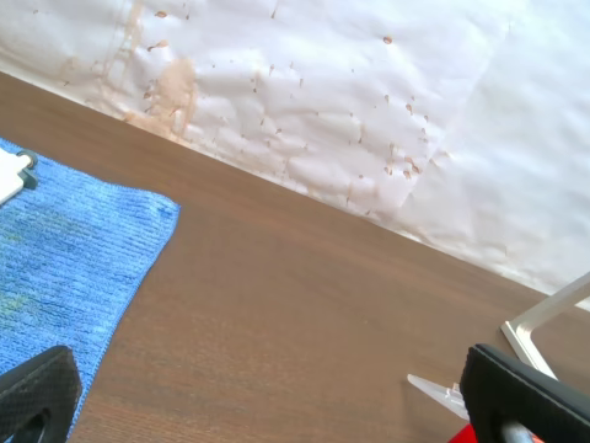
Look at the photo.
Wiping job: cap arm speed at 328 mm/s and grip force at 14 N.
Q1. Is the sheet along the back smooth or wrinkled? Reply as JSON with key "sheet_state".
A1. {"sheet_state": "wrinkled"}

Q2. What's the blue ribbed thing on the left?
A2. It's a cloth, lying on the table.

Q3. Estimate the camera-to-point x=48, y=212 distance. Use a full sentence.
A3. The depth of point x=48, y=212 is 13.5 inches.

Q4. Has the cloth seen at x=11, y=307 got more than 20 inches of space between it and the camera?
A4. no

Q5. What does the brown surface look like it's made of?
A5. It looks like wood or a wood-effect laminate.

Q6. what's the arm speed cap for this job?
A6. The arm speed is capped at 328 mm/s.

